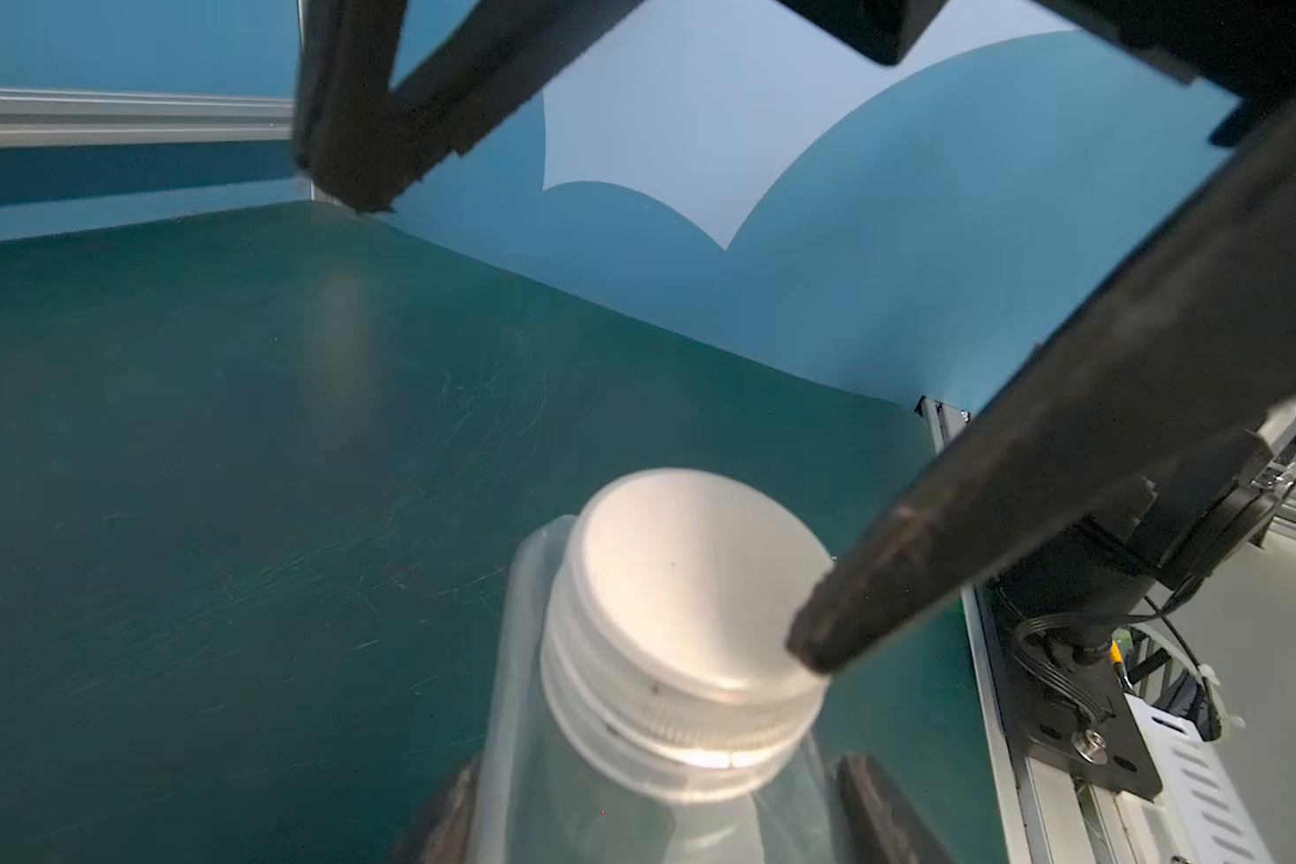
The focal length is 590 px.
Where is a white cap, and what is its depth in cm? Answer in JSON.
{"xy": [682, 696], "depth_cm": 6.7}
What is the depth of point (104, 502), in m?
0.26
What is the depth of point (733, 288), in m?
0.59
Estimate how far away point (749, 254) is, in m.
0.57
